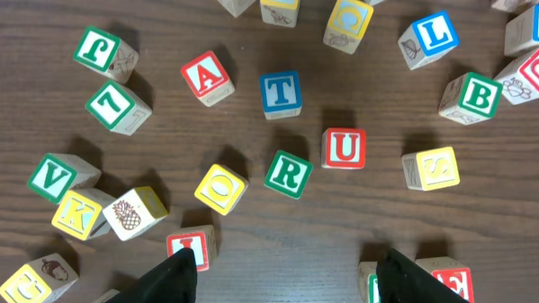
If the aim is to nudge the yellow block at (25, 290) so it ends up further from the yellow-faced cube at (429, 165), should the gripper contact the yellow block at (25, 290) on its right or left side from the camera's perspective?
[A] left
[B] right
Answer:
B
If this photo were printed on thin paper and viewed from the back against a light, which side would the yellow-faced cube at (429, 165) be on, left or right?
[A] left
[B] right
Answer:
A
